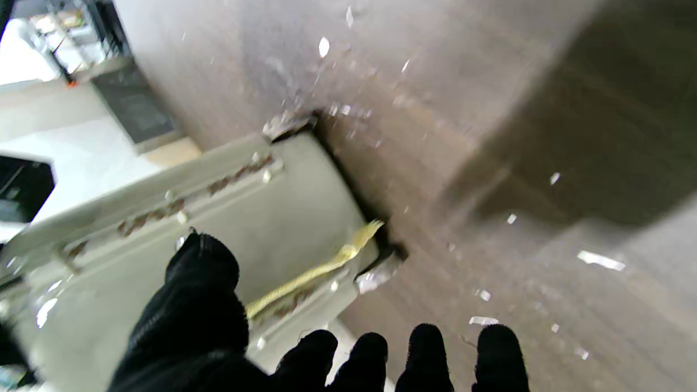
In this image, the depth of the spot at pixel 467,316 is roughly 273 mm.
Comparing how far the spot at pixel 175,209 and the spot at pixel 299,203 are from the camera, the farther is the spot at pixel 299,203.
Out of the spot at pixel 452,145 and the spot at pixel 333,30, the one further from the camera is the spot at pixel 333,30.
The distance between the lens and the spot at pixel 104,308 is 201 mm.
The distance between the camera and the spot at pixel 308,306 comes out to 262 mm.
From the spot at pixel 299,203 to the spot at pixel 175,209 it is 100 mm.
